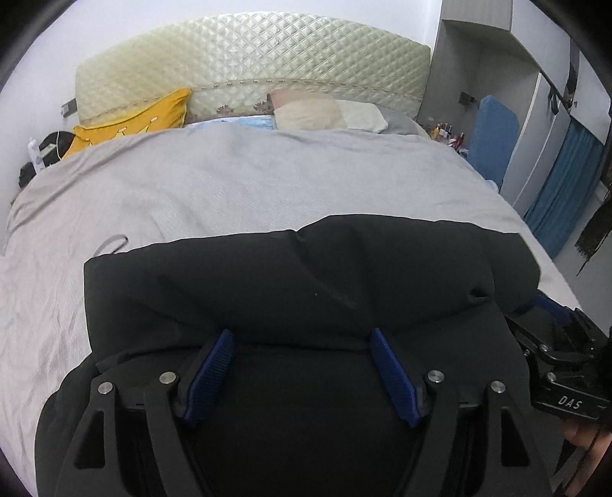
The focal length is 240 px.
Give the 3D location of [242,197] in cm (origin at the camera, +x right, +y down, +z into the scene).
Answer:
(-10.7, -12.3, 39.4)

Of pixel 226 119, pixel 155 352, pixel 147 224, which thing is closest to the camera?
pixel 155 352

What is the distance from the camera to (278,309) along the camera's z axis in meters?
0.114

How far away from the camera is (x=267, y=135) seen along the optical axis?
560 mm

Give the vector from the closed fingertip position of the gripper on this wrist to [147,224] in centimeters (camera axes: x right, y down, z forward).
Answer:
(-26.3, -10.6, 20.0)

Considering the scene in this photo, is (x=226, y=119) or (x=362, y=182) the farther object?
(x=226, y=119)

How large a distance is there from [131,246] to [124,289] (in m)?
0.264

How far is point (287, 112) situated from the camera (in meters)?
0.696

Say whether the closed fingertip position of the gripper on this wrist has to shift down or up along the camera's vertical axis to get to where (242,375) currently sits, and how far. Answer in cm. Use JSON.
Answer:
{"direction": "down", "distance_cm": 1.9}

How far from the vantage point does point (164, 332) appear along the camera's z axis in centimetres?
10.9

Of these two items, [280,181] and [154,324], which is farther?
[280,181]

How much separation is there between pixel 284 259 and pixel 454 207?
1.712 feet

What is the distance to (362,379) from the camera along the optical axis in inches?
4.01

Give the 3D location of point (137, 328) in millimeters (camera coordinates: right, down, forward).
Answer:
(-93, 35, 105)

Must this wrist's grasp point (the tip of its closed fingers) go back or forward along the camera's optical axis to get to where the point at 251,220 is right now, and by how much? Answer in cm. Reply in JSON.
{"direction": "forward", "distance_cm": 22.8}

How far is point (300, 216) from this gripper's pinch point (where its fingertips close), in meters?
0.272

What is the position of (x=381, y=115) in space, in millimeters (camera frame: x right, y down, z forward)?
(296, -575, 724)

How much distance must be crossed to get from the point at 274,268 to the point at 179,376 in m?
0.068

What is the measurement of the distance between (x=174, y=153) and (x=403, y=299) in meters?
0.619

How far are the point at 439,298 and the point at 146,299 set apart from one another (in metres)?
0.168

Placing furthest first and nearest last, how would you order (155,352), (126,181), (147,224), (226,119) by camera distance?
1. (226,119)
2. (126,181)
3. (147,224)
4. (155,352)

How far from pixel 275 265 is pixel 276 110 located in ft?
2.755

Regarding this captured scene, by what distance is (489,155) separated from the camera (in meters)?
0.720

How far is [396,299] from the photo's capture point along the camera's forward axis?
0.398 feet

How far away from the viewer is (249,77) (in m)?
0.723

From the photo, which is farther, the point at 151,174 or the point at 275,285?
the point at 151,174

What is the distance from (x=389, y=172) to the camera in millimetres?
516
